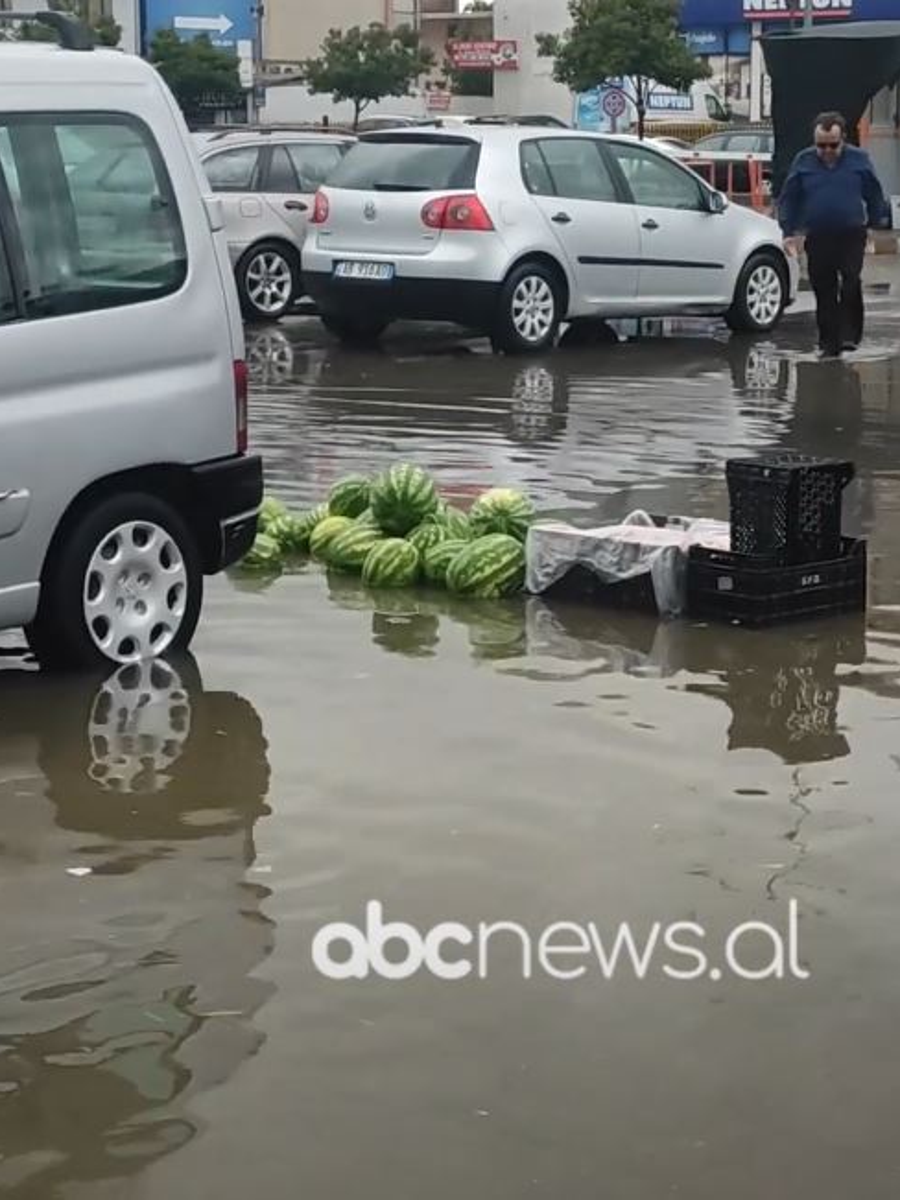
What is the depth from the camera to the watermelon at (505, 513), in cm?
905.5
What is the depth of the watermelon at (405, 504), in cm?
921.1
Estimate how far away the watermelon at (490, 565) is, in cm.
864.1
